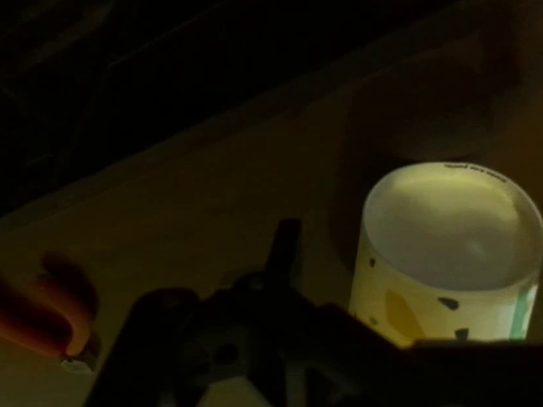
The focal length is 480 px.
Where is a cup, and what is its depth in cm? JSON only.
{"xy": [454, 231], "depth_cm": 15.9}
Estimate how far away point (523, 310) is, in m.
0.153
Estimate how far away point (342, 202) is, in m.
0.194
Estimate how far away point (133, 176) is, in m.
0.174
